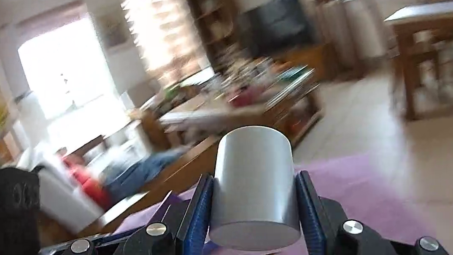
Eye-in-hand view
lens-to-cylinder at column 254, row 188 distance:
10.1 centimetres
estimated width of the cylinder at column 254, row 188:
3.4 centimetres
